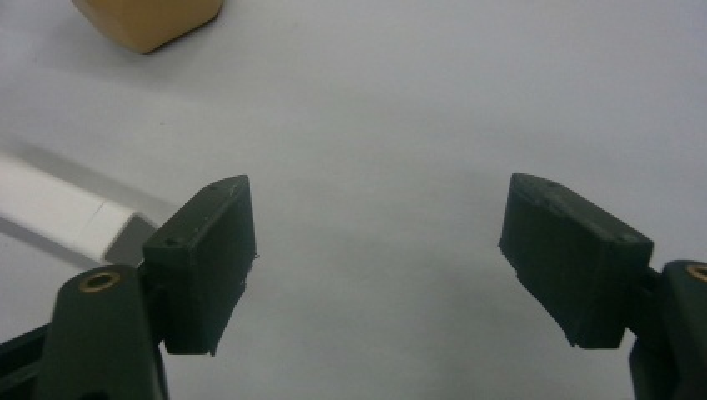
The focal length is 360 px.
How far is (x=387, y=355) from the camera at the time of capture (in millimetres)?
112

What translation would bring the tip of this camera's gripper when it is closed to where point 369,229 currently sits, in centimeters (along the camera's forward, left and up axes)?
(1.9, 0.3, -0.4)

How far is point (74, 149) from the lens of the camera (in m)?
0.158

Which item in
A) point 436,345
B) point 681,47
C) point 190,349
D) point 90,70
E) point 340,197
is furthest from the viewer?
point 90,70

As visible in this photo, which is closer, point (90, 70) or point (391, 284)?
point (391, 284)

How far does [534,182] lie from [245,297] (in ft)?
0.316

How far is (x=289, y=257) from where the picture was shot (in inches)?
5.08

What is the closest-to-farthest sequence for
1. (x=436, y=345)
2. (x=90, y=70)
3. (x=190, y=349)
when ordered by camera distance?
(x=190, y=349) → (x=436, y=345) → (x=90, y=70)

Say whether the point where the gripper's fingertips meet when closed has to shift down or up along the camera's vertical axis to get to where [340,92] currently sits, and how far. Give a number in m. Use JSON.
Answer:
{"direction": "up", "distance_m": 0.055}

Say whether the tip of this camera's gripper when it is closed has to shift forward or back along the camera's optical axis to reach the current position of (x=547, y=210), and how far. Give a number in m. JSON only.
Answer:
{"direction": "back", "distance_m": 0.030}

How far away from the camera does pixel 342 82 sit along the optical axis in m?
0.165

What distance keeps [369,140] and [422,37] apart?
6.6cm

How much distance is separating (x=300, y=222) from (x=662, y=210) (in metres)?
0.129

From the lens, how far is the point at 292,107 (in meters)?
0.160

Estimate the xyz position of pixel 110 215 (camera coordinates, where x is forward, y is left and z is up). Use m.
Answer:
(0.118, 0.080, -0.005)

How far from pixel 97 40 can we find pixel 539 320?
242 millimetres

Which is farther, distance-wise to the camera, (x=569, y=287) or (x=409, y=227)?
(x=409, y=227)

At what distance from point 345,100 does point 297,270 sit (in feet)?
0.256

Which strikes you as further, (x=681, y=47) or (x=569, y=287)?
(x=681, y=47)

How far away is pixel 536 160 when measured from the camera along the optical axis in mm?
140

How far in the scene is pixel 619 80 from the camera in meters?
0.155

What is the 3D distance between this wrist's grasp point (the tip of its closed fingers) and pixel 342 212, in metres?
0.026

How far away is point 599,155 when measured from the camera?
139mm

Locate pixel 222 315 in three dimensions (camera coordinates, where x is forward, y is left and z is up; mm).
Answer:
(76, 27, -24)

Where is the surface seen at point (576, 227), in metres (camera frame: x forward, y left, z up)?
(0.074, -0.046, -0.006)

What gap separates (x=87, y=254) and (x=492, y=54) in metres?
0.180

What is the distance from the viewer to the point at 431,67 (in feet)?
0.545
